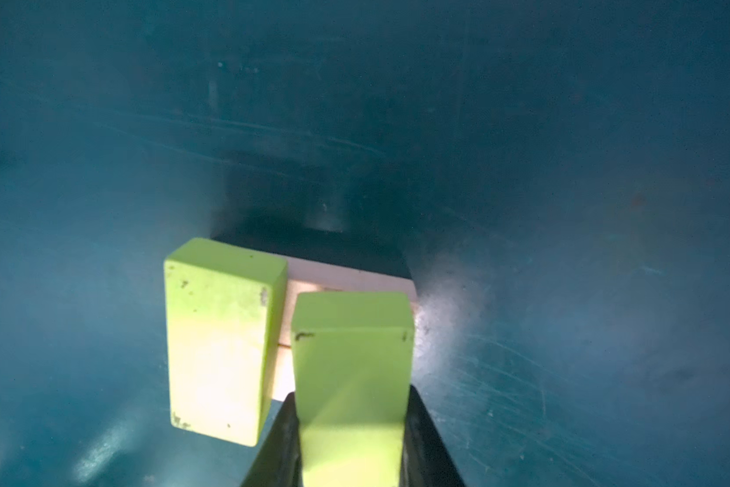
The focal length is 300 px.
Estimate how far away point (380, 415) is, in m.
0.078
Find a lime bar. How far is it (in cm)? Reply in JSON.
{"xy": [224, 283], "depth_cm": 7.7}
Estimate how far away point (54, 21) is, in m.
0.087
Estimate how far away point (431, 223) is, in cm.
9.5
